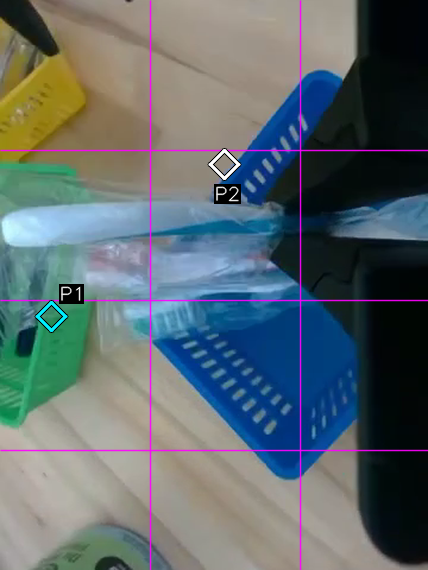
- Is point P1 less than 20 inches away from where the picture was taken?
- Yes.
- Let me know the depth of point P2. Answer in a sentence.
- Point P2 appears at a camera distance of 9.8 inches.
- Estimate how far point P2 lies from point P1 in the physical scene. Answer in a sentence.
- From point P1 to point P2 it is 5.6 inches.
